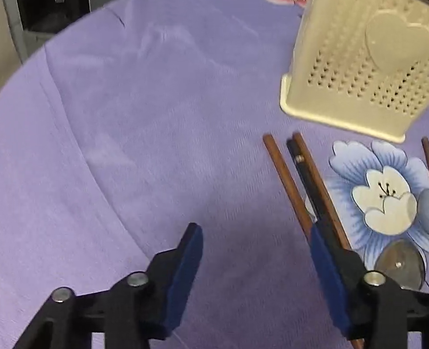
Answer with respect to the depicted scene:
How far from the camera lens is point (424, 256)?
0.508ft

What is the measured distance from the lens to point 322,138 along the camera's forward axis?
21.6 centimetres

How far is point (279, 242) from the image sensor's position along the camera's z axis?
164 mm

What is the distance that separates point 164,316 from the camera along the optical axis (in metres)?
0.07

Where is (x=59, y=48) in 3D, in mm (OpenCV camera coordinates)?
(-201, -149, 272)

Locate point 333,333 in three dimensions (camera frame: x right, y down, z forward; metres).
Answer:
(0.067, 0.097, 0.131)

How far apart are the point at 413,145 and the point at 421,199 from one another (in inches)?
2.70

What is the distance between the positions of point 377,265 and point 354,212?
4.4 centimetres

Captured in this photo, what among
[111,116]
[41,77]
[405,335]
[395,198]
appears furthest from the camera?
[41,77]

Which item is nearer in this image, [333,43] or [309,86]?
[333,43]

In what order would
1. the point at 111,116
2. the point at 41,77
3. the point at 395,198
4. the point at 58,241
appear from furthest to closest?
the point at 41,77 > the point at 111,116 > the point at 395,198 > the point at 58,241

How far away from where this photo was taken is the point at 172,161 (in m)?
0.19

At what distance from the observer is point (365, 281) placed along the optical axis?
6.8 centimetres

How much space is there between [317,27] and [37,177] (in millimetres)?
234

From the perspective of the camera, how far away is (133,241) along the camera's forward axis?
0.16 m

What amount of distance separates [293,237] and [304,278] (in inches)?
1.13

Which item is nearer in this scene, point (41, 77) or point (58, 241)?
point (58, 241)

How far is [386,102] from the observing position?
191 mm

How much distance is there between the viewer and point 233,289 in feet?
0.48

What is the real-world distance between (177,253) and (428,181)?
23.4 cm

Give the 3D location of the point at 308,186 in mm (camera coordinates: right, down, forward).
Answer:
(67, 9, 184)

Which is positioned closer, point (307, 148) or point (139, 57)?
point (307, 148)

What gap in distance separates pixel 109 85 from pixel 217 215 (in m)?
0.16
